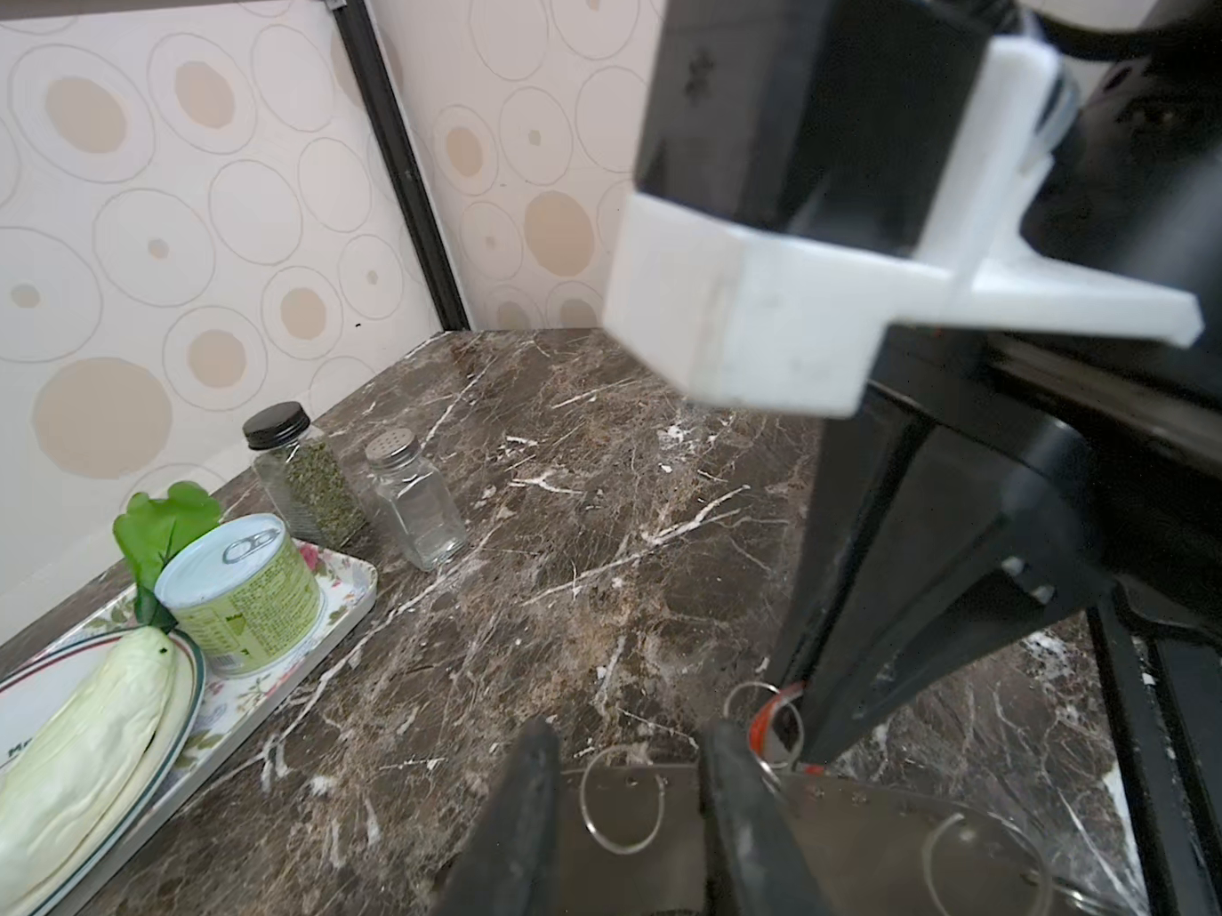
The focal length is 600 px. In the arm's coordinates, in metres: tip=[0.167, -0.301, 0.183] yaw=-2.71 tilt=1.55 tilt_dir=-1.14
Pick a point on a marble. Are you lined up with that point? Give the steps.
Marble: pixel (605, 608)
Going straight down, the gripper lands: below the picture
Gap right in the picture ≈ -0.040 m
Gap up in the picture ≈ 0.207 m
Picture right, in the arm's axes = (cos(yaw), sin(yaw)) = (cos(-2.71), sin(-2.71)) = (-0.908, -0.418)
Picture up, in the arm's axes = (-sin(yaw), cos(yaw)) = (0.418, -0.908)
Move = gap right × picture right + gap up × picture up = -0.040 × (-0.908, -0.418) + 0.207 × (0.418, -0.908) = (0.123, -0.171) m
Goal = tip + move = (0.167, -0.301) + (0.123, -0.171) = (0.290, -0.472) m
Distance to move = √(0.123² + (-0.171)²) = 0.211 m
Lined up (within 0.02 m)? 0.211 ≥ 0.02, so no
